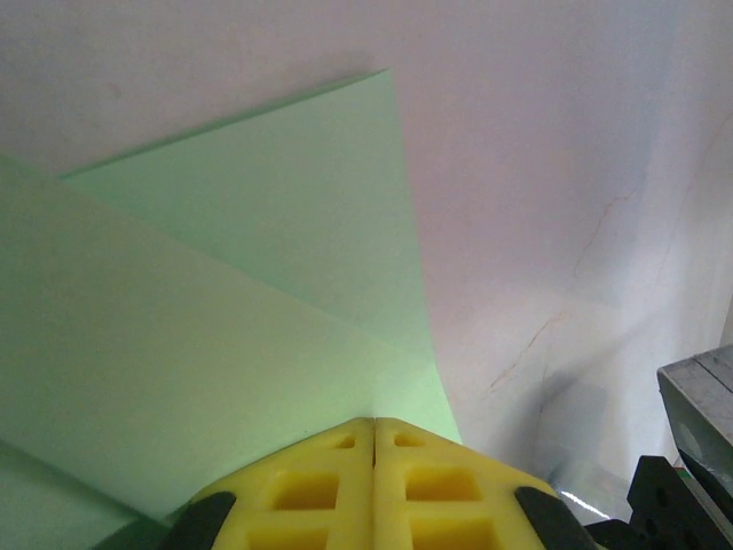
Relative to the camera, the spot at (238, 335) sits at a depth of 0.069 metres.
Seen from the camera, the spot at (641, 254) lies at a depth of 0.208 metres.
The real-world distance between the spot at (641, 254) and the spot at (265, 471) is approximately 0.204 metres.
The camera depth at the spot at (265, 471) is 0.070 metres.
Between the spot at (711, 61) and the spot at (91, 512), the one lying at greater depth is the spot at (711, 61).
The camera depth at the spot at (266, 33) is 0.062 metres.
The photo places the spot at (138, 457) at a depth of 0.062 metres.
